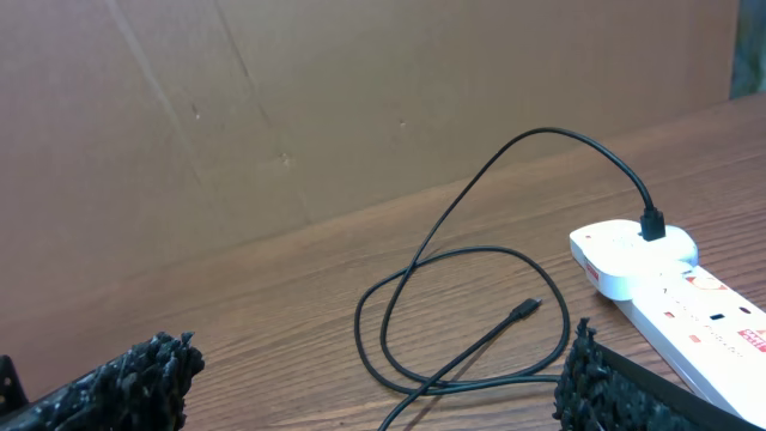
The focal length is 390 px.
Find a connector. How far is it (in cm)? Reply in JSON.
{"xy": [652, 219], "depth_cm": 27.6}
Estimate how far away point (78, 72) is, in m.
0.56
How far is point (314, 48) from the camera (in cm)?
54.7
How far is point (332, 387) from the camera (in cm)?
33.2
